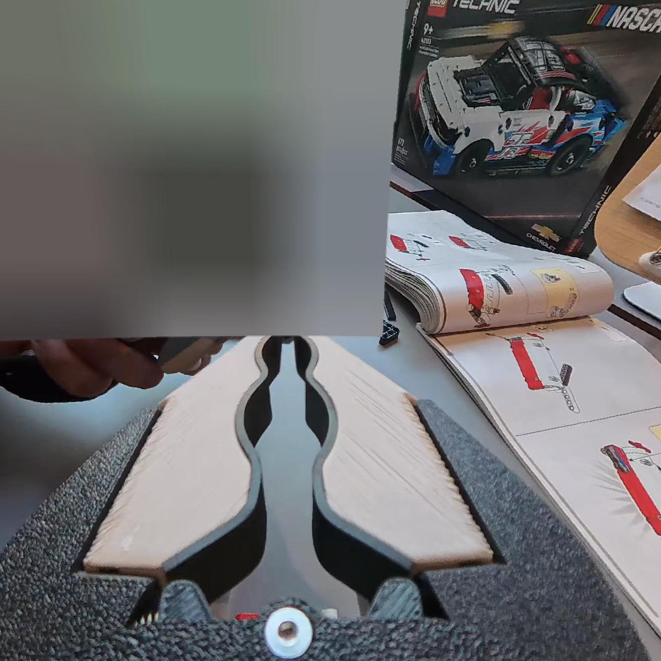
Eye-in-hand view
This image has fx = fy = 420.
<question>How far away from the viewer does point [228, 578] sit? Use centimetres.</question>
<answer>Approximately 6.6 cm.</answer>
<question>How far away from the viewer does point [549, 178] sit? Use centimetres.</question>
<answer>Approximately 56.9 cm.</answer>
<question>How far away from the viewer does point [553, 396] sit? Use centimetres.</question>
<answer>Approximately 34.7 cm.</answer>
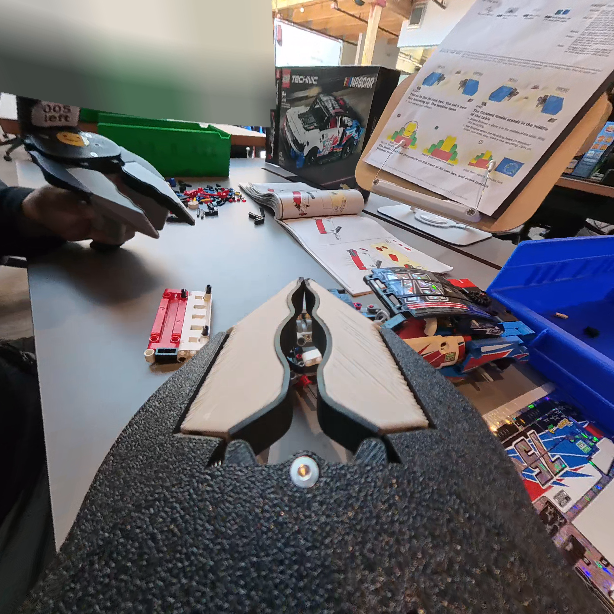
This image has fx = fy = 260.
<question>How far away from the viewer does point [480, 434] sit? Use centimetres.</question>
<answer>Approximately 6.3 cm.</answer>
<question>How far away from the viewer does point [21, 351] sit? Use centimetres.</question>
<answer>Approximately 30.3 cm.</answer>
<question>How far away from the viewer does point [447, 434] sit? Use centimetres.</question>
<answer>Approximately 6.3 cm.</answer>
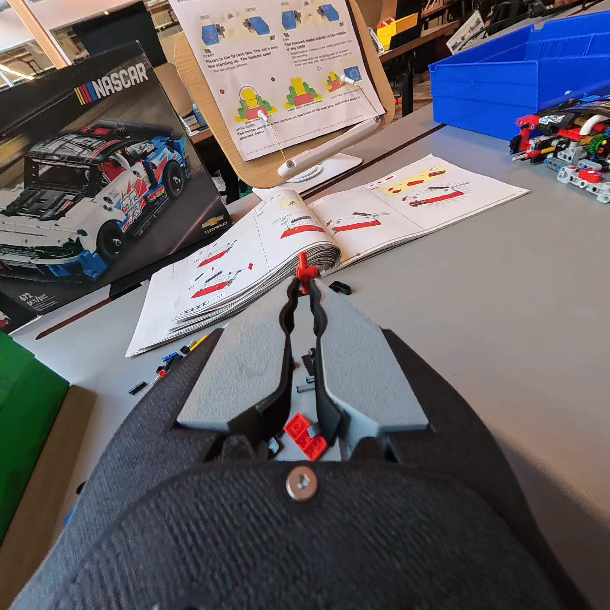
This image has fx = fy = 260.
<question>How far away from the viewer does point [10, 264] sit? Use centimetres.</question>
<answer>Approximately 39.8 cm.</answer>
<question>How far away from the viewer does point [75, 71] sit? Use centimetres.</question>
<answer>Approximately 31.8 cm.</answer>
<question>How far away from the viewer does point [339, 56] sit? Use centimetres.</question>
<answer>Approximately 44.1 cm.</answer>
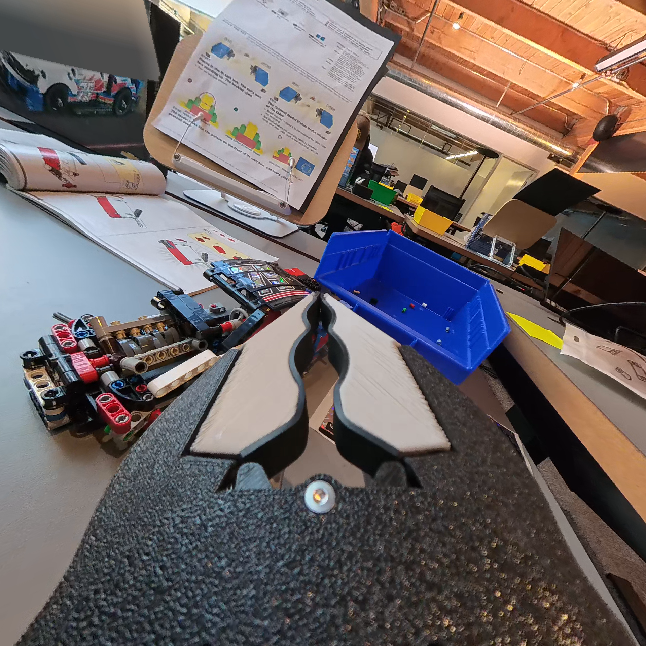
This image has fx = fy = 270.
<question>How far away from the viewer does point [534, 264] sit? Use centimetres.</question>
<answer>Approximately 192.1 cm.</answer>
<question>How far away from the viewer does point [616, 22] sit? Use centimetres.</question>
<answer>Approximately 333.4 cm.</answer>
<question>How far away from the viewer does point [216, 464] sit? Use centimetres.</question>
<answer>Approximately 6.1 cm.</answer>
